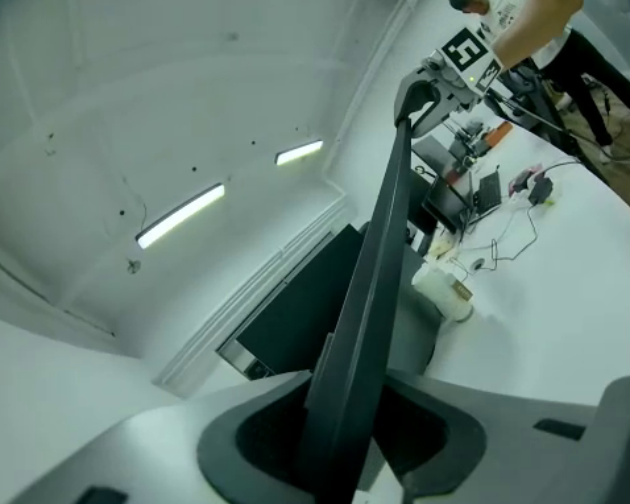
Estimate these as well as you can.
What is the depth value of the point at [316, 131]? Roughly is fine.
4.2m
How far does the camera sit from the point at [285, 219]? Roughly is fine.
4.2m
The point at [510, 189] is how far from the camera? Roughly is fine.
0.6m
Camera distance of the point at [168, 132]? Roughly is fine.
2.0m
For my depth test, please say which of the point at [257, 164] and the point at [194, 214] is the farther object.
the point at [257, 164]
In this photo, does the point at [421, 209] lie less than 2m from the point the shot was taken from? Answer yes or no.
yes
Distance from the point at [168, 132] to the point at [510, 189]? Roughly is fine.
3.1m
